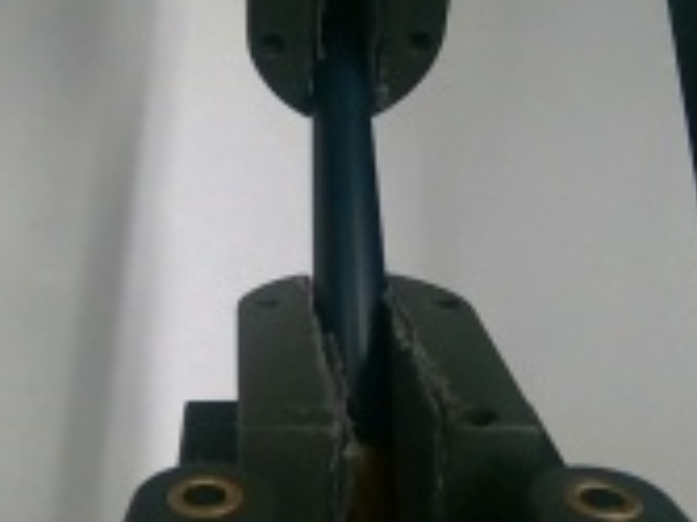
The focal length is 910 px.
Of the slim dark-blue pen at (344,190) and the surface at (603,306), which has the smaller depth?
=> The slim dark-blue pen at (344,190).
depth check: the surface at (352,507) beyond the surface at (14,286)?
=> No.
At what distance from the camera does the surface at (565,327) appear? In centimeters, please.
=> About 20.9cm.
